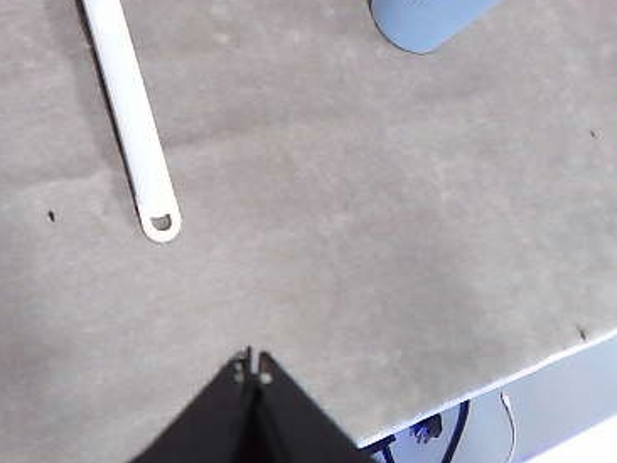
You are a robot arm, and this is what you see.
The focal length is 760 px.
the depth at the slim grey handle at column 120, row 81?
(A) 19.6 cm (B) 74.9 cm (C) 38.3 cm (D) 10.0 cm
C
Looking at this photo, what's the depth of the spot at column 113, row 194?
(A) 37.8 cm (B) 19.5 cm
A
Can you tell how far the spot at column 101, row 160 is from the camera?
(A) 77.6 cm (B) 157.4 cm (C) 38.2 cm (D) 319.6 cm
C
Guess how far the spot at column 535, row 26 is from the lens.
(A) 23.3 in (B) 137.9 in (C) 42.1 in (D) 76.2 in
A
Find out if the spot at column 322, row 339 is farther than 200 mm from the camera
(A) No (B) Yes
B
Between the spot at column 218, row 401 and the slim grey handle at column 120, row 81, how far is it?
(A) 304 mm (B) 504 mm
A
